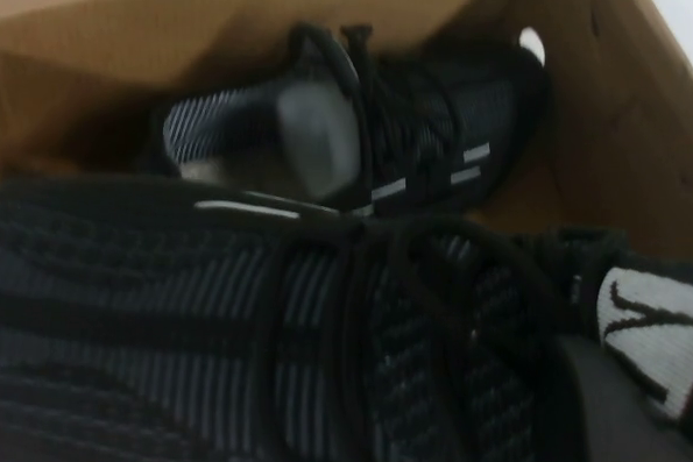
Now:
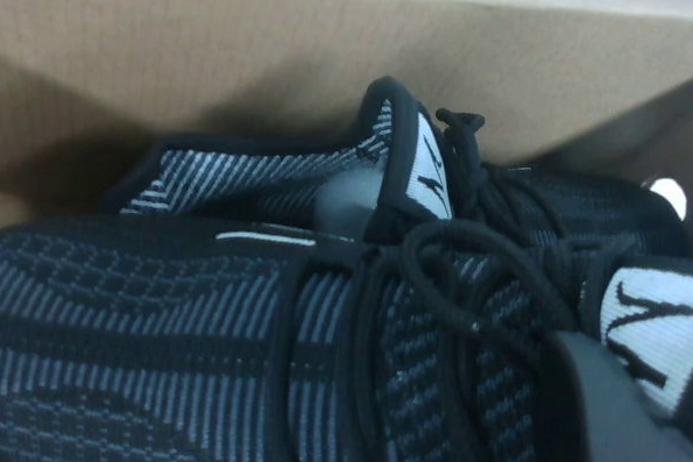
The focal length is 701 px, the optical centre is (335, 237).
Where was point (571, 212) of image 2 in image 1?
[451, 73]
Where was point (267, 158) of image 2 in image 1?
[235, 87]
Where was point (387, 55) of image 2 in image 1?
out of view
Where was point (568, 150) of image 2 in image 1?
[450, 27]
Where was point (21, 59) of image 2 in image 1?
[65, 62]
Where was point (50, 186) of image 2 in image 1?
[91, 144]
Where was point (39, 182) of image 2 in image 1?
[84, 143]
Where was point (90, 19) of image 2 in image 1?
[103, 25]
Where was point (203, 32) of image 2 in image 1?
[173, 14]
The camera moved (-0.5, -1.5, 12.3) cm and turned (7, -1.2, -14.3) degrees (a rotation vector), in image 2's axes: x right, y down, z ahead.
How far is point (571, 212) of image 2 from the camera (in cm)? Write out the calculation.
In image 1: (451, 73)
Lens distortion: small
With the camera's turn undone = (451, 73) rotated by (-7, 1.2, 14.3) degrees = (490, 195)
Shift in x = 490 − 571 = -81 px
Pixels from centre = 490 − 335 = 155 px
Depth = (focal length × move right − pixels from centre × move ahead) / shift = (701 × (-0.5) − 155 × 12.3) / (-81) = (-350.5 − 1906.5) / (-81) = -2257 / (-81) = 27.9 cm
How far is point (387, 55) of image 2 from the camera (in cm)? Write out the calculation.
In image 1: out of view, so can't triangulate
Depth by eye ≈ 24.2 cm
